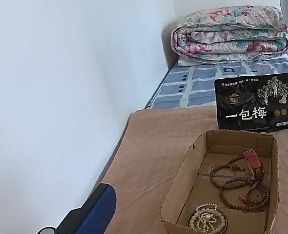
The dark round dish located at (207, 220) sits 0.339 m from the camera.
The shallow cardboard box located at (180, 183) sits 0.399 m from the camera.
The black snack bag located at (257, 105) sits 0.526 m from the camera.
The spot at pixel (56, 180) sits 0.417 m from the camera.
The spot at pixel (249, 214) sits 0.328 m from the camera.
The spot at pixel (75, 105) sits 0.500 m from the camera.
